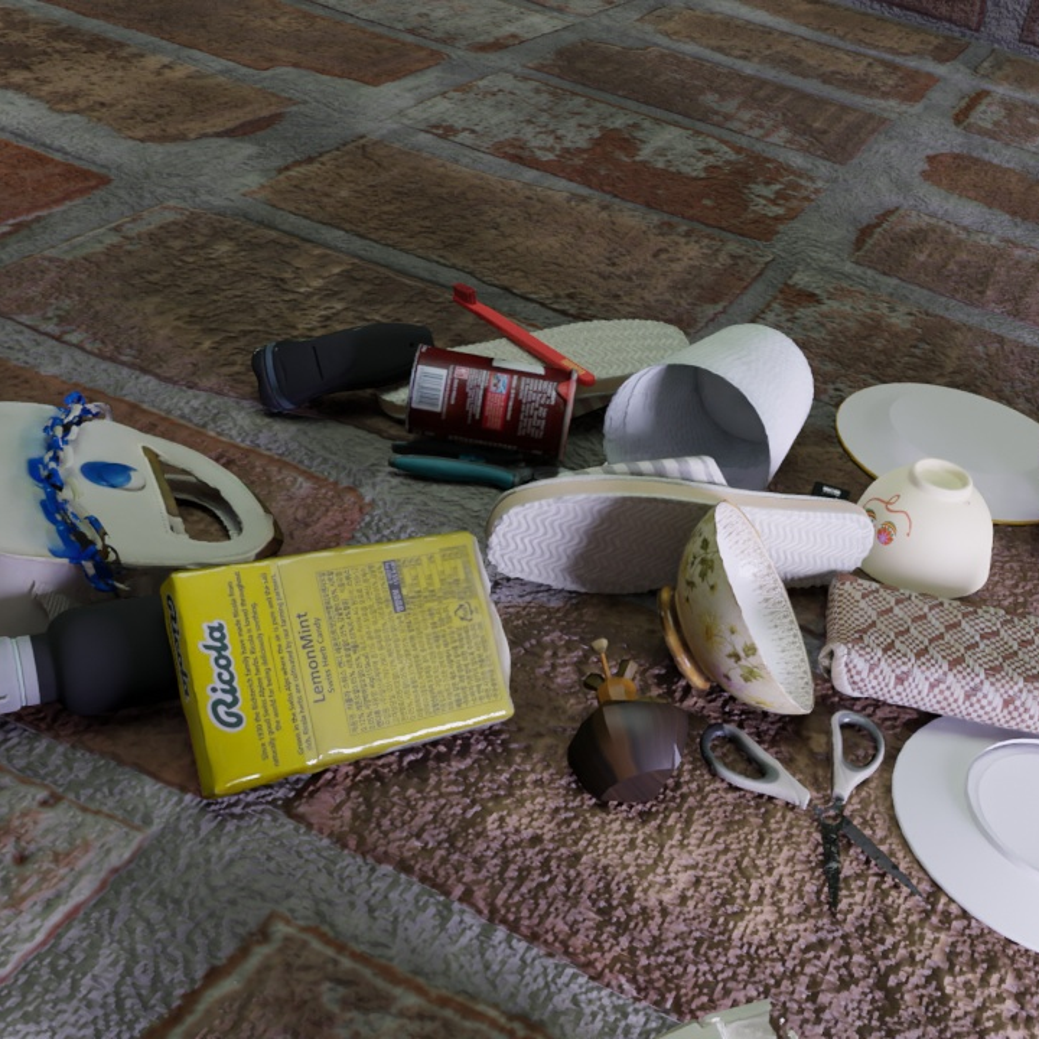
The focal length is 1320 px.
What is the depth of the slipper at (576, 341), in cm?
110.4
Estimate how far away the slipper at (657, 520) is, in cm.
91.4
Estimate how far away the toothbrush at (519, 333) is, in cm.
109.9
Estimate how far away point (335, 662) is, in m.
0.727
